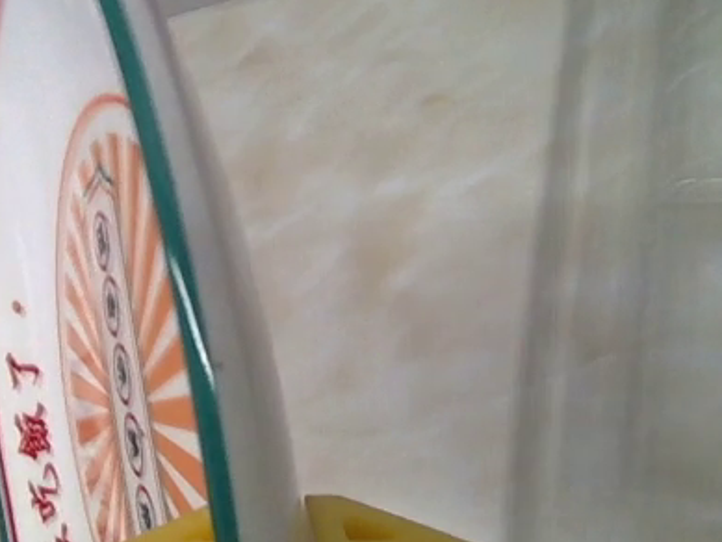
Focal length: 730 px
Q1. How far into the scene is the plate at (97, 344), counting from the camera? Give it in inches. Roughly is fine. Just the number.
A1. 6

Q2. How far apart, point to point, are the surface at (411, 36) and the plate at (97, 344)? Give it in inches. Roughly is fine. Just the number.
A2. 14

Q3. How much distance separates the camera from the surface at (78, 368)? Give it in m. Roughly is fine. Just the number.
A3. 0.18

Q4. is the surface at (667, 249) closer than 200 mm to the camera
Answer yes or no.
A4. no

